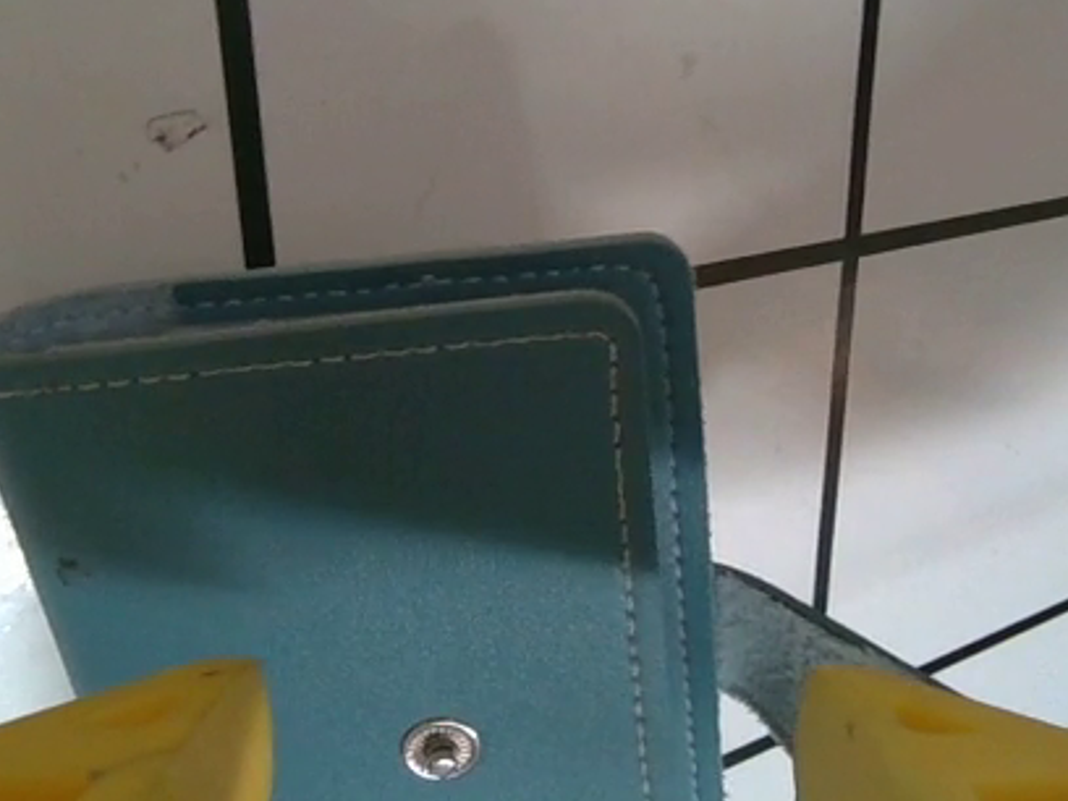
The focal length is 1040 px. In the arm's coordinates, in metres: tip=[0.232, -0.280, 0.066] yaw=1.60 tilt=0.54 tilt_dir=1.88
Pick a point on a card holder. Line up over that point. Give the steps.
Card holder: pixel (341, 488)
Going straight down, the gripper lands at: (454, 624)
Offset right in the image: about -0.009 m
Offset up in the image: about 0.015 m
Image right, in the arm's axes = (cos(yaw), sin(yaw)) = (cos(1.60), sin(1.60)) = (-0.029, 1.000)
Image up, in the arm's axes = (-sin(yaw), cos(yaw)) = (-1.000, -0.029)
Move = offset right * image right + offset up * image up = -0.009 * (-0.029, 1.000) + 0.015 * (-1.000, -0.029) = (-0.015, -0.009) m
Goal = tip + move = (0.232, -0.280) + (-0.015, -0.009) = (0.217, -0.289) m
Length of the move = sqrt((-0.015)^2 + (-0.009)^2) = 0.017 m
Already lined up (within 0.02 m)? 0.017 < 0.02, so yes
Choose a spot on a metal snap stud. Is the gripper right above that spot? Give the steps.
Metal snap stud: pixel (438, 749)
Going straight down, the gripper lands at: (454, 624)
Offset right in the image: about 0.000 m
Offset up in the image: about -0.019 m
Image right, in the arm's axes = (cos(yaw), sin(yaw)) = (cos(1.60), sin(1.60)) = (-0.029, 1.000)
Image up, in the arm's axes = (-sin(yaw), cos(yaw)) = (-1.000, -0.029)
Move = offset right * image right + offset up * image up = 0.000 * (-0.029, 1.000) + (-0.019) * (-1.000, -0.029) = (0.019, 0.001) m
Goal = tip + move = (0.232, -0.280) + (0.019, 0.001) = (0.251, -0.279) m
Length of the move = sqrt(0.019^2 + 0.001^2) = 0.019 m
Lined up (within 0.02 m)? 0.019 < 0.02, so yes
